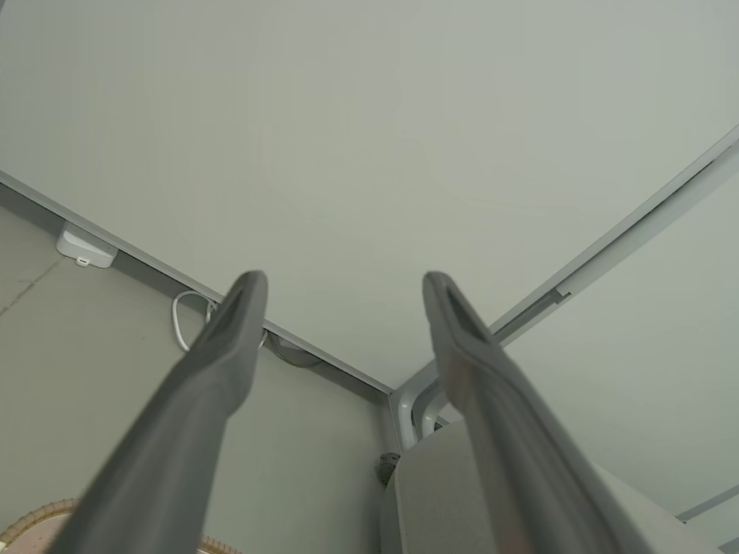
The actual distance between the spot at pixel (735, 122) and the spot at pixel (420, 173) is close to 54 cm.
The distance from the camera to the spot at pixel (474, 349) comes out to 8 cm.
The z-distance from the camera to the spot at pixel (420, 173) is 69 cm.
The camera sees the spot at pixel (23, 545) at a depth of 34 cm.
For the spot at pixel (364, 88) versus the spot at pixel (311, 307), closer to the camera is the spot at pixel (364, 88).
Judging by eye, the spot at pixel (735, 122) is 68 cm from the camera.
